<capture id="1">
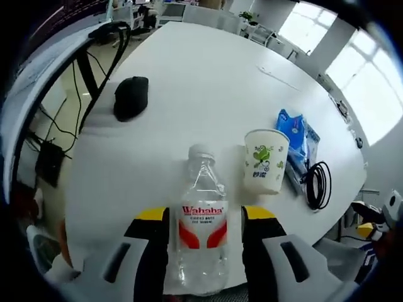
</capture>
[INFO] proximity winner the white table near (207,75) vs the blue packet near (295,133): The blue packet.
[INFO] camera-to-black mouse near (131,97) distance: 178 millimetres.
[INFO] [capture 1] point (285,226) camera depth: 175 millimetres.
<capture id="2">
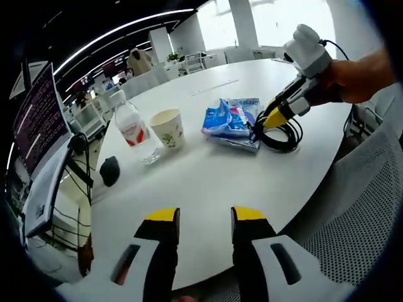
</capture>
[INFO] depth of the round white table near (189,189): 224 millimetres.
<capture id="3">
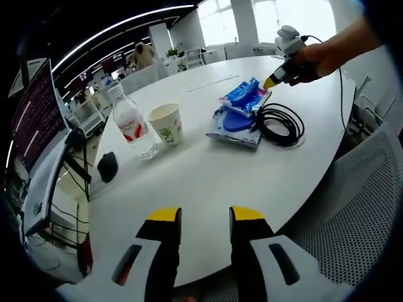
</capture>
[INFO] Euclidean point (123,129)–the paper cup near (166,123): 89 millimetres.
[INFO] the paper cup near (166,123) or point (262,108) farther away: Point (262,108).
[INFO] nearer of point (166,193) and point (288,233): Point (288,233).
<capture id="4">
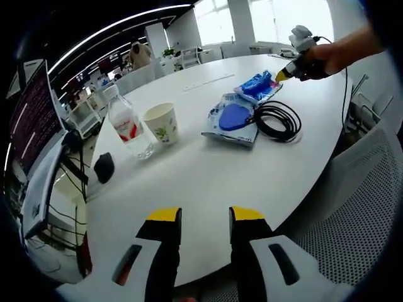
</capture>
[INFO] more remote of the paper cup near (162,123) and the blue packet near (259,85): The blue packet.
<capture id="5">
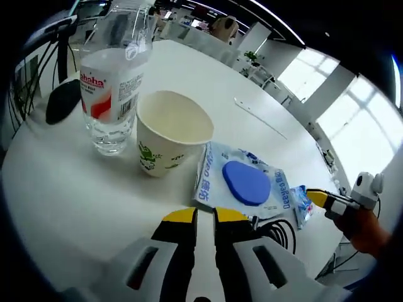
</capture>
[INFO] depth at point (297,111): 1295 millimetres.
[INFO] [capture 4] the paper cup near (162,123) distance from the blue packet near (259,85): 275 millimetres.
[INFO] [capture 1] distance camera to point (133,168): 160 millimetres.
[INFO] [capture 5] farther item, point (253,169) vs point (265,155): Point (265,155).
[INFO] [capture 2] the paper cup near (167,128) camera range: 258 millimetres.
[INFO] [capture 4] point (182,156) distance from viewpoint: 267 millimetres.
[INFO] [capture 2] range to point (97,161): 357 millimetres.
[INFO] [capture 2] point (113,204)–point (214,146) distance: 263 millimetres.
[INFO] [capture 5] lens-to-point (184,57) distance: 485 millimetres.
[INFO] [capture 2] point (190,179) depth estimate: 238 millimetres.
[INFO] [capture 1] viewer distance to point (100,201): 126 millimetres.
